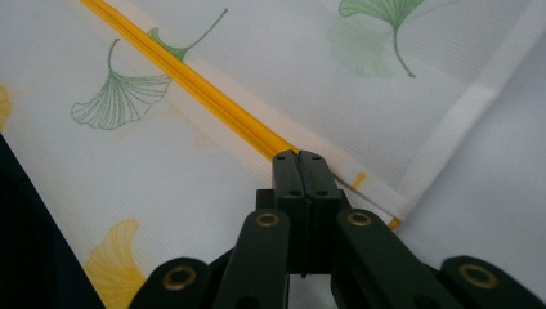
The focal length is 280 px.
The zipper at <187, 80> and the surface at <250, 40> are 0.040 m apart.
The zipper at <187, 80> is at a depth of 0.152 m.
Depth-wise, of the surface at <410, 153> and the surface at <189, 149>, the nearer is the surface at <410, 153>.
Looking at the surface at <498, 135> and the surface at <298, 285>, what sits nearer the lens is the surface at <298, 285>.
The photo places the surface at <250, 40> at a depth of 0.151 m.
